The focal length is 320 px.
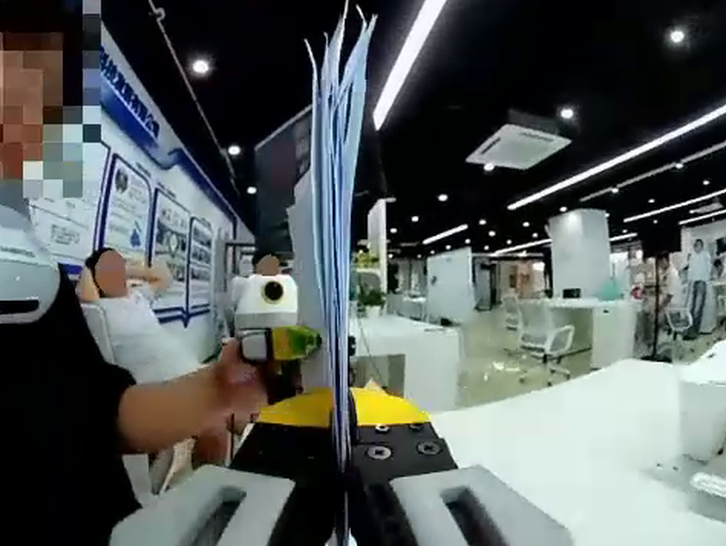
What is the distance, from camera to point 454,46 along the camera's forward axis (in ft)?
6.575

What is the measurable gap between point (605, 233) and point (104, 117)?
7043 mm

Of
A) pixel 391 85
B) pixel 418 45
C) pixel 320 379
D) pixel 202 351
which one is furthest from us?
pixel 202 351

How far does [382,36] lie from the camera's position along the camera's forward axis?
6.459 ft

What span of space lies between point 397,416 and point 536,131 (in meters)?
3.341

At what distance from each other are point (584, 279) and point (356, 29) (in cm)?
538.8

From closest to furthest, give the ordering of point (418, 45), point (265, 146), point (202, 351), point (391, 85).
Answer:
point (265, 146) → point (418, 45) → point (391, 85) → point (202, 351)

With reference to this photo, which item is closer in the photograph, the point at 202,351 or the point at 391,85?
the point at 391,85

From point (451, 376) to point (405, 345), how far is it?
1.328 feet

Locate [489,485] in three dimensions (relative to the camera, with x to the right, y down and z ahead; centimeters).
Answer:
(2.7, 4.5, 5.4)

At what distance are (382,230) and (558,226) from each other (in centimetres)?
361.8

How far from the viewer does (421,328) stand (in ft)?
7.554

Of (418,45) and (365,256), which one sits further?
(365,256)

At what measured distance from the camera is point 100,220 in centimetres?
148.8

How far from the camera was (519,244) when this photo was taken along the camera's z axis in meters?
5.043

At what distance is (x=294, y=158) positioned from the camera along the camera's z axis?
3.148ft

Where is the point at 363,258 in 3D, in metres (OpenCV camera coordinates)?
(0.009, -0.165, 3.682)

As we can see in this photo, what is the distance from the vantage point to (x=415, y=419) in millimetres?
90

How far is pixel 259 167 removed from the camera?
1131 mm

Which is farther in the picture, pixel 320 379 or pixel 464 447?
pixel 464 447

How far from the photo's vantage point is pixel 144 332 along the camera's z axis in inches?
48.32

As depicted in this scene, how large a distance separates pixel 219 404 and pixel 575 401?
74.1 centimetres

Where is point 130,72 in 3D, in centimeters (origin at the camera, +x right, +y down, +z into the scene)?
(-164.1, -139.0, 151.0)
